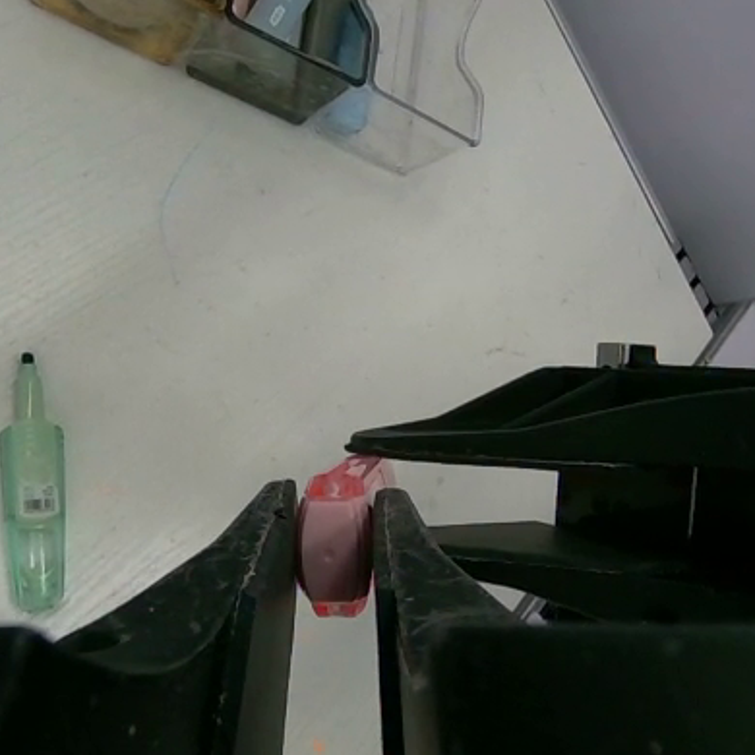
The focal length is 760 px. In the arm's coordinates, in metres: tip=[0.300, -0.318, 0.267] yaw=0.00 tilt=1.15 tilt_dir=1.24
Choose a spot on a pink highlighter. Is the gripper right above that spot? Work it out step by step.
Pink highlighter: pixel (333, 515)
Spot straight below the gripper: (337, 503)
Error right in the image ≈ -0.005 m
Error up in the image ≈ -0.003 m
Image right, in the arm's axes = (cos(yaw), sin(yaw)) = (cos(0.00), sin(0.00)) = (1.000, 0.000)
Image up, in the arm's axes = (-sin(yaw), cos(yaw)) = (0.000, 1.000)
Move = error right * image right + error up * image up = -0.005 * (1.000, 0.000) + (-0.003) * (0.000, 1.000) = (-0.005, -0.003) m
Goal = tip + move = (0.300, -0.318) + (-0.005, -0.003) = (0.295, -0.321) m
Distance to move = sqrt((-0.005)^2 + (-0.003)^2) = 0.006 m
Lined up (within 0.02 m)? 0.006 < 0.02, so yes
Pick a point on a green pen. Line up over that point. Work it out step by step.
Green pen: pixel (33, 444)
Spot straight below the gripper: (337, 503)
Error right in the image ≈ -0.010 m
Error up in the image ≈ 0.035 m
Image right, in the arm's axes = (cos(yaw), sin(yaw)) = (cos(0.00), sin(0.00)) = (1.000, 0.000)
Image up, in the arm's axes = (-sin(yaw), cos(yaw)) = (0.000, 1.000)
Move = error right * image right + error up * image up = -0.010 * (1.000, 0.000) + 0.035 * (0.000, 1.000) = (-0.010, 0.035) m
Goal = tip + move = (0.300, -0.318) + (-0.010, 0.035) = (0.290, -0.283) m
Distance to move = sqrt((-0.010)^2 + 0.035^2) = 0.036 m
Already lined up (within 0.02 m)? 0.036 >= 0.02, so no
